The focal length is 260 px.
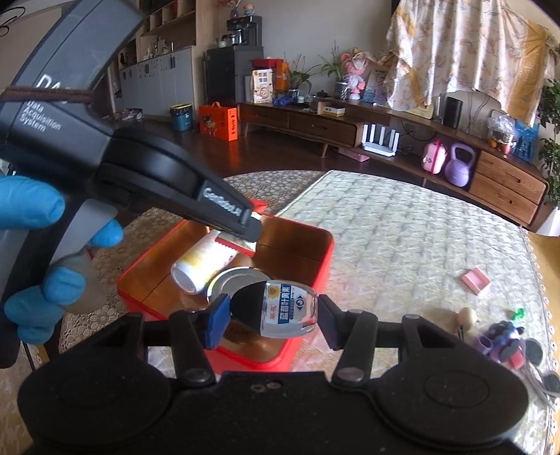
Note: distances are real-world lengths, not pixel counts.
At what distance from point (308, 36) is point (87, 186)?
93.23 inches

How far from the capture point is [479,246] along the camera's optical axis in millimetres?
376

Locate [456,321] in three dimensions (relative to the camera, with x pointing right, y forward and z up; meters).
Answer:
(0.230, 0.259, -0.103)

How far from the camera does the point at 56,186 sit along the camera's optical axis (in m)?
0.081

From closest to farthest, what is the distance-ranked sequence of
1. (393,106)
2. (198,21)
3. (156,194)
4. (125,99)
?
(156,194), (393,106), (198,21), (125,99)

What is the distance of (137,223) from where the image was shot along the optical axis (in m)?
0.425

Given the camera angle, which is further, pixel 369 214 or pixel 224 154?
pixel 224 154

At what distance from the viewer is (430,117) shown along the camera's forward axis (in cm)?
141.1

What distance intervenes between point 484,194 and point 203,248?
164.8 centimetres

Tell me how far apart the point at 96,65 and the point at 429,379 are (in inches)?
5.58

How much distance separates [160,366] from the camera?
0.224m

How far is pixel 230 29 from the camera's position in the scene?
1.958 m

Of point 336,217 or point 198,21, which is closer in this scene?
point 336,217

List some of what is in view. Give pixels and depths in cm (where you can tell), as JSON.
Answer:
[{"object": "round metal lid", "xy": [235, 280], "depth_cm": 27.0}, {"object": "small clear bottle", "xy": [288, 308]}]

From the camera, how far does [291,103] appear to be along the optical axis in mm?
1973

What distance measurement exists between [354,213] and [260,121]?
6.357 feet

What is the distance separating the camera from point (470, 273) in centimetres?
32.2

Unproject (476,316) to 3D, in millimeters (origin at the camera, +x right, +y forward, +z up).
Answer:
(251, 241, -97)
